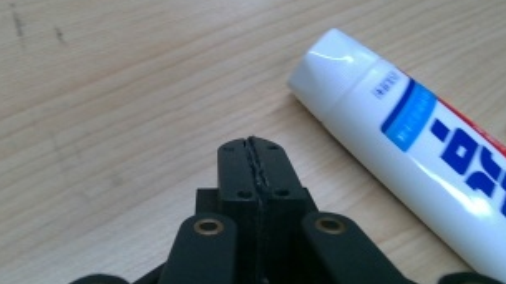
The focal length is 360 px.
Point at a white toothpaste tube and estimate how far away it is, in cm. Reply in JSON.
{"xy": [483, 200], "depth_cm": 14.1}
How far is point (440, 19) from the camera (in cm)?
22.0
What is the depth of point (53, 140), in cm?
17.8
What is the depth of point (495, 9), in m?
0.224
